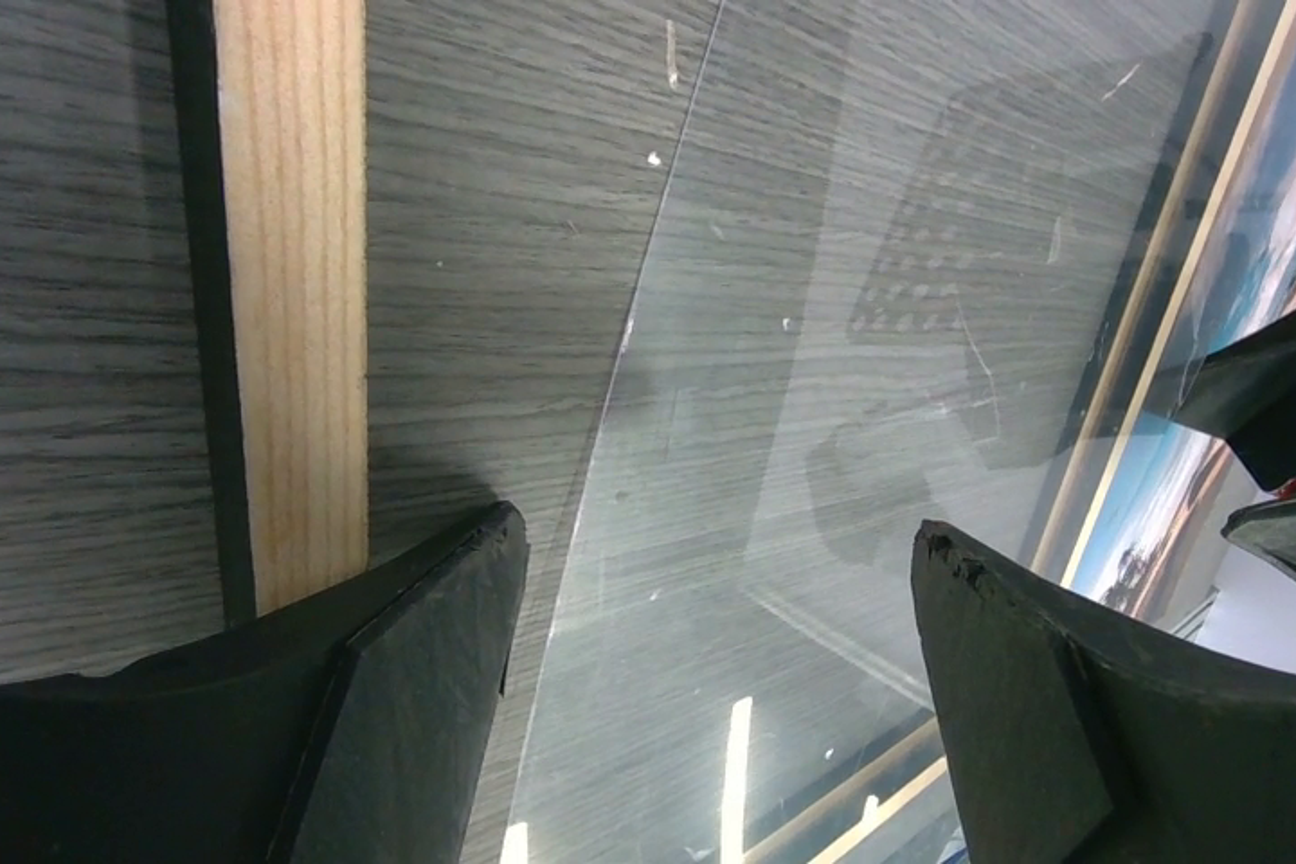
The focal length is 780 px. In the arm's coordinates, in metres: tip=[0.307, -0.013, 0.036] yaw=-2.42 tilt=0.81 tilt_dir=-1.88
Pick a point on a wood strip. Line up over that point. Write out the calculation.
Wood strip: at (287, 44)
Where the gripper would land: (623, 470)
Offset right in the image ≈ -0.052 m
Offset up in the image ≈ 0.083 m
Image right, in the arm's axes = (cos(yaw), sin(yaw)) = (cos(-2.42), sin(-2.42)) = (-0.751, -0.661)
Image up, in the arm's axes = (-sin(yaw), cos(yaw)) = (0.661, -0.751)
Move = offset right × image right + offset up × image up = -0.052 × (-0.751, -0.661) + 0.083 × (0.661, -0.751) = (0.094, -0.028) m
Goal = tip + move = (0.307, -0.013) + (0.094, -0.028) = (0.401, -0.041) m
Length of the move = √(0.094² + (-0.028)²) = 0.098 m
Lined up already (within 0.02 m)? 0.098 ≥ 0.02, so no
